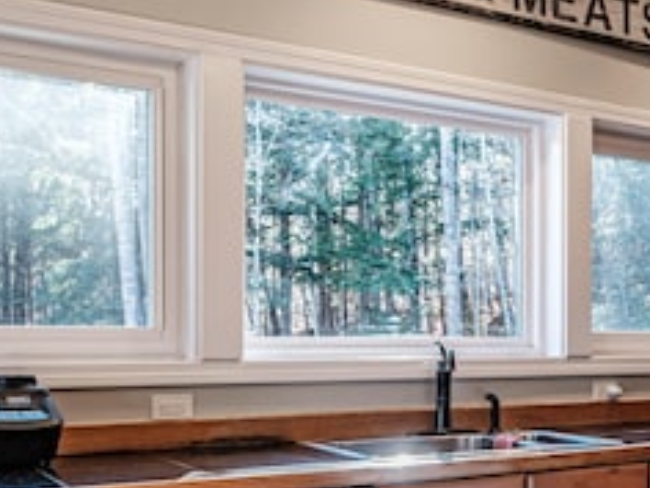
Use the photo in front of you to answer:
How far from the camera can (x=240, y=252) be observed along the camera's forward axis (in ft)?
10.1

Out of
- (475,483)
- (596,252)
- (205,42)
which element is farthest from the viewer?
(596,252)

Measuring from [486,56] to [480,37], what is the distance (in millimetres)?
66

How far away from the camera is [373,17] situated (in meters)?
3.32

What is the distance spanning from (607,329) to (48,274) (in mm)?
2043

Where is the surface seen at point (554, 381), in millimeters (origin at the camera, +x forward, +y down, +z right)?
(3553, 495, 827)

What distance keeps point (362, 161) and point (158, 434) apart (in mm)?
1143

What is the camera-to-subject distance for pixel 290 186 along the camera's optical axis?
3.35m

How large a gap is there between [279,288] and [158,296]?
0.40m

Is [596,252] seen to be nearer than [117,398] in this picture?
No

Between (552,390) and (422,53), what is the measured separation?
49.2 inches

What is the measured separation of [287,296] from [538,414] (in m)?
0.96

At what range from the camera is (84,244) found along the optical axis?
3.06 meters

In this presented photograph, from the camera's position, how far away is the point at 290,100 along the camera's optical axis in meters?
3.34

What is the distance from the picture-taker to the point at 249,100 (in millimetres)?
3287

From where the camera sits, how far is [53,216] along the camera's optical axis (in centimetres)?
304

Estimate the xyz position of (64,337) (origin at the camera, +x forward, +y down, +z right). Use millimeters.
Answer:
(2971, 269, -704)

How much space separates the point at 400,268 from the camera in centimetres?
351

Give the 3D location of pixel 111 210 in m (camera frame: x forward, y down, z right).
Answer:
(3.12, -0.09, -0.60)

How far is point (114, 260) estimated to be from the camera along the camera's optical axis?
309cm

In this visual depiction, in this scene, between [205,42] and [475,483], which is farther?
[205,42]

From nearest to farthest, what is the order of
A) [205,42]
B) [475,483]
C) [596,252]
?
[475,483] < [205,42] < [596,252]

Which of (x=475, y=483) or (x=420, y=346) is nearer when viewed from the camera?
(x=475, y=483)
